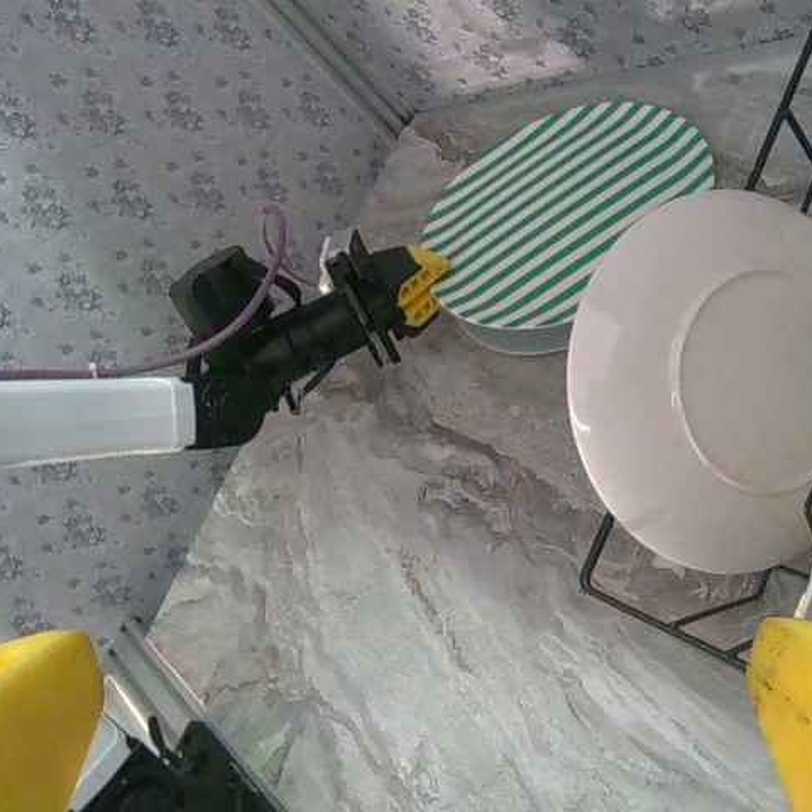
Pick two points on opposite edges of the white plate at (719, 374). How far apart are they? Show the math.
True size ≈ 19.4 cm
Opposite edges: (650, 548), (788, 206)
Size in the image = √((788 − 650)² + (548 − 206)²) = 369 px
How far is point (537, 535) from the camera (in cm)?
48.4
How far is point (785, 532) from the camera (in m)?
0.330
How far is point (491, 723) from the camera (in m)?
0.445
